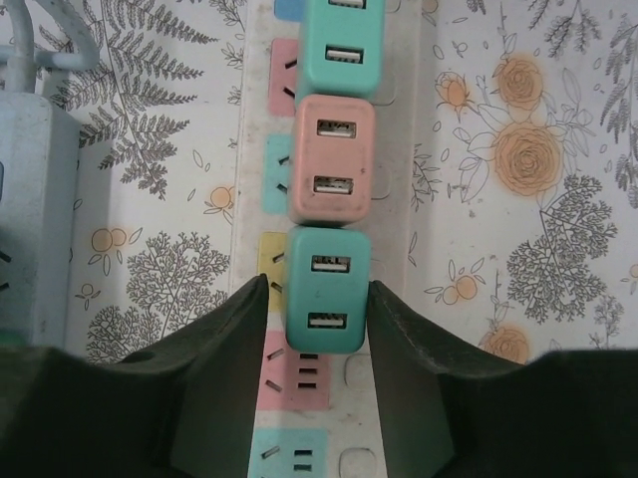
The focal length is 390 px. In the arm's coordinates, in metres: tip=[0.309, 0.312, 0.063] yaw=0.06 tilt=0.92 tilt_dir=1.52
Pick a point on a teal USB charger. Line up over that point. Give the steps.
Teal USB charger: at (340, 62)
Where the gripper would land: (316, 287)
Gap right in the picture ≈ 0.003 m
Gap up in the picture ≈ 0.074 m
Picture right, in the arm's axes = (cos(yaw), sin(yaw)) = (cos(0.06), sin(0.06)) = (0.998, 0.060)
Picture up, in the arm's axes = (-sin(yaw), cos(yaw)) = (-0.060, 0.998)
Move = gap right × picture right + gap up × picture up = 0.003 × (0.998, 0.060) + 0.074 × (-0.060, 0.998) = (-0.001, 0.074) m
Target = tip + move = (0.309, 0.312) + (-0.001, 0.074) = (0.308, 0.386) m
Length of the move = √((-0.001)² + 0.074²) = 0.074 m
Lined up before moving (within 0.02 m)? 0.074 ≥ 0.02, so no
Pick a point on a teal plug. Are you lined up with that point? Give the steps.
Teal plug: at (326, 271)
Where the gripper would land: (316, 287)
Gap right in the picture ≈ 0.000 m
Gap up in the picture ≈ 0.007 m
Picture right, in the arm's axes = (cos(yaw), sin(yaw)) = (cos(0.06), sin(0.06)) = (0.998, 0.060)
Picture up, in the arm's axes = (-sin(yaw), cos(yaw)) = (-0.060, 0.998)
Move = gap right × picture right + gap up × picture up = 0.000 × (0.998, 0.060) + 0.007 × (-0.060, 0.998) = (0.000, 0.007) m
Target = tip + move = (0.309, 0.312) + (0.000, 0.007) = (0.309, 0.319) m
Length of the move = √(0.000² + 0.007²) = 0.007 m
Lined up (within 0.02 m)? 0.007 < 0.02, so yes
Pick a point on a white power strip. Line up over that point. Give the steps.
White power strip: at (38, 133)
Where the gripper would land: (316, 287)
Gap right in the picture ≈ -0.112 m
Gap up in the picture ≈ 0.061 m
Picture right, in the arm's axes = (cos(yaw), sin(yaw)) = (cos(0.06), sin(0.06)) = (0.998, 0.060)
Picture up, in the arm's axes = (-sin(yaw), cos(yaw)) = (-0.060, 0.998)
Move = gap right × picture right + gap up × picture up = -0.112 × (0.998, 0.060) + 0.061 × (-0.060, 0.998) = (-0.115, 0.054) m
Target = tip + move = (0.309, 0.312) + (-0.115, 0.054) = (0.194, 0.366) m
Length of the move = √((-0.115)² + 0.054²) = 0.127 m
Lined up before moving (within 0.02 m)? 0.127 ≥ 0.02, so no
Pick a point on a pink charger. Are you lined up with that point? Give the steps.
Pink charger: at (333, 134)
Where the gripper would land: (316, 287)
Gap right in the picture ≈ 0.002 m
Gap up in the picture ≈ 0.050 m
Picture right, in the arm's axes = (cos(yaw), sin(yaw)) = (cos(0.06), sin(0.06)) = (0.998, 0.060)
Picture up, in the arm's axes = (-sin(yaw), cos(yaw)) = (-0.060, 0.998)
Move = gap right × picture right + gap up × picture up = 0.002 × (0.998, 0.060) + 0.050 × (-0.060, 0.998) = (-0.001, 0.050) m
Target = tip + move = (0.309, 0.312) + (-0.001, 0.050) = (0.308, 0.362) m
Length of the move = √((-0.001)² + 0.050²) = 0.050 m
Lined up (within 0.02 m)? 0.050 ≥ 0.02, so no
